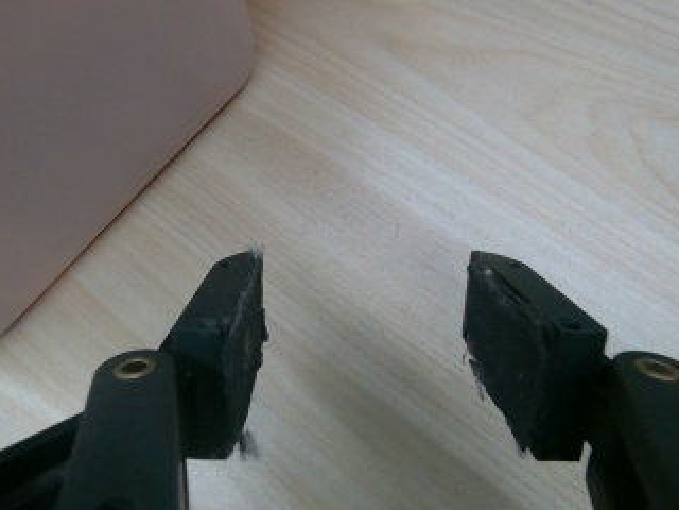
1. Which is closer to where the photo was taken from, point (98, 96) or point (298, 192)? Answer in a sentence.
Of the two, point (98, 96) and point (298, 192), the one nearest the camera is point (98, 96).
2. which one is more distant point (624, 162) or point (151, 81)
Answer in a sentence.
In this photo, of point (624, 162) and point (151, 81), the more distant one is point (624, 162).
3. Guess how far point (217, 71) is from the lens. Answer in a sentence.
In camera coordinates, point (217, 71) has a depth of 14.7 centimeters.
4. distance camera point (646, 317)
Answer in a sentence.
Point (646, 317) lies at roughly 13.1 centimeters from the camera.
5. What depth would a depth sensor at the camera report for point (32, 277)? Answer in a sentence.
From the lens, point (32, 277) is about 13.2 centimeters away.
